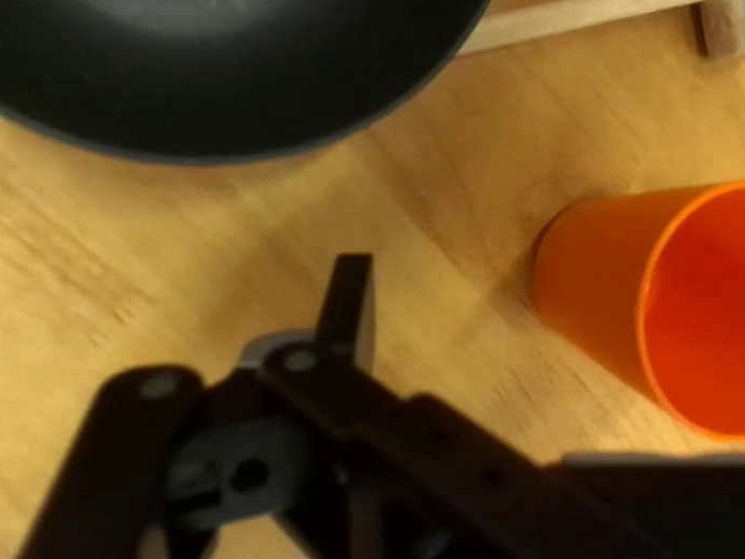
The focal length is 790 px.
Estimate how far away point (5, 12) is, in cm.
21.0
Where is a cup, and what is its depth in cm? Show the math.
Location: (599, 271)
Endpoints: (662, 404), (696, 186)
Size in the image = √((696 − 662)² + (404 − 186)²) = 221 px
True size ≈ 6.6 cm
Depth = focal length × true size / size in the image = 790 × 6.6 / 221 = 23.6 cm
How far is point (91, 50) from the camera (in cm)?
22.7
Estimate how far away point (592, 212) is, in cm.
27.3
